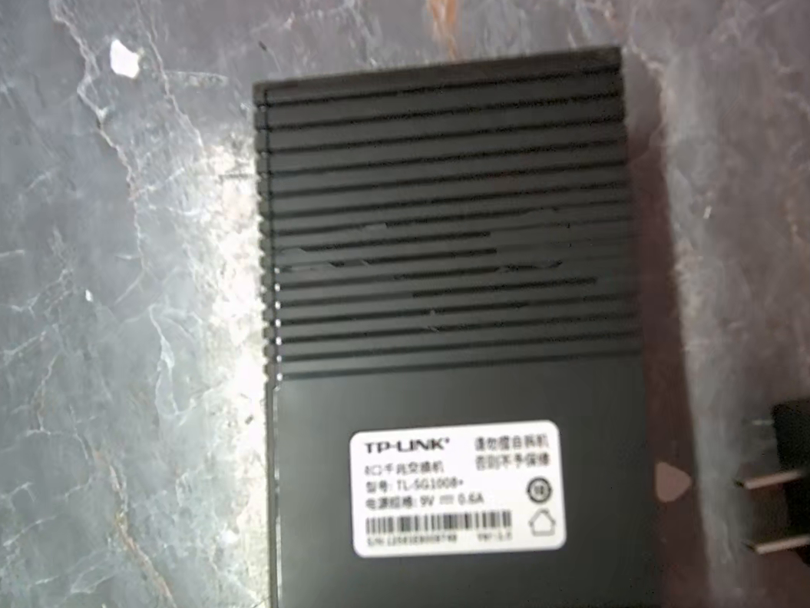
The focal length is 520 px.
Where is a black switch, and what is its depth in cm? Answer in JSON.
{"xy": [447, 243], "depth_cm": 9.3}
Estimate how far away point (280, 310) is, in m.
0.09
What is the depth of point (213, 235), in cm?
12.3
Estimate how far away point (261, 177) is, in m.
0.09
